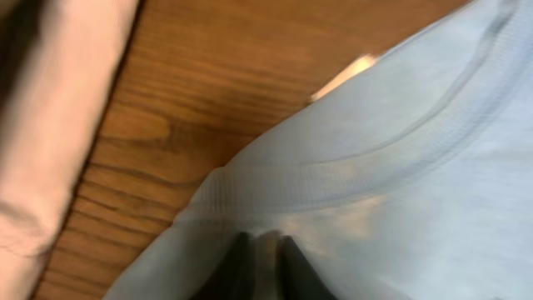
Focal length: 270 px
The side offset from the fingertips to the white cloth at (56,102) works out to 8.1 centimetres left.
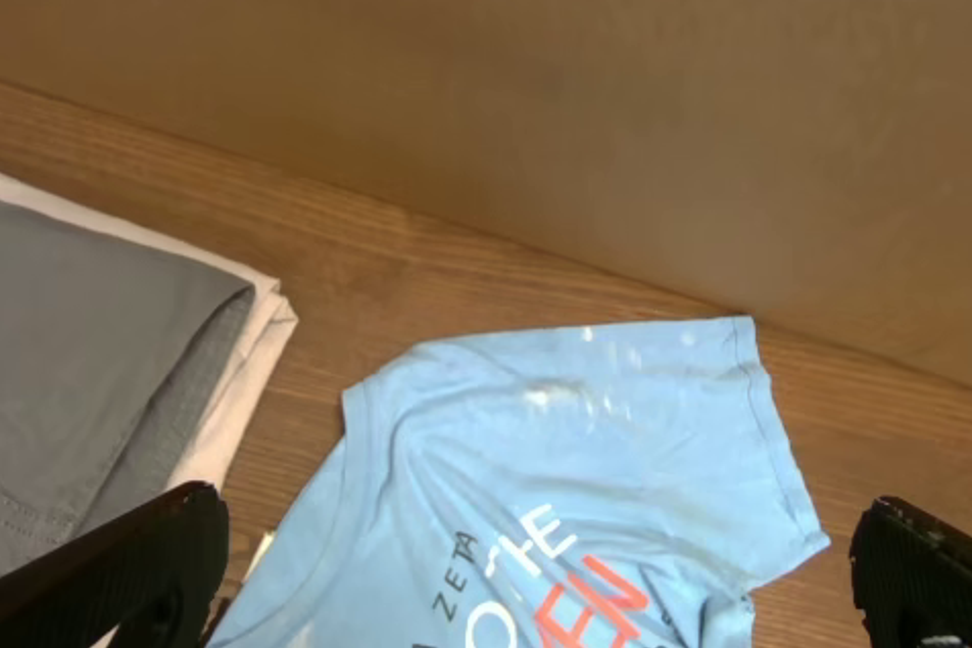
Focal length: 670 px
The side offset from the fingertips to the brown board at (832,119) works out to 15.1 centimetres right.
